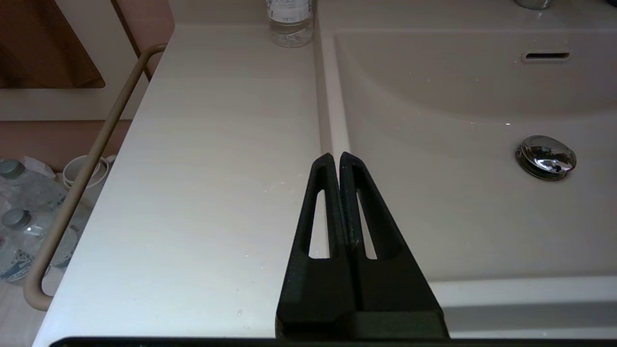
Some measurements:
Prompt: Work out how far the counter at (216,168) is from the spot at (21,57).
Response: roughly 48 cm

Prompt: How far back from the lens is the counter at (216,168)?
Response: About 32 cm.

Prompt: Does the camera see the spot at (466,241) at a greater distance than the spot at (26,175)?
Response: no

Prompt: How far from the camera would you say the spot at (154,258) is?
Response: It's roughly 26 cm from the lens.

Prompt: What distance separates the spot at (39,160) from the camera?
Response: Roughly 83 cm.

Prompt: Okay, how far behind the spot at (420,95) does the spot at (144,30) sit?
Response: 8 cm more distance.

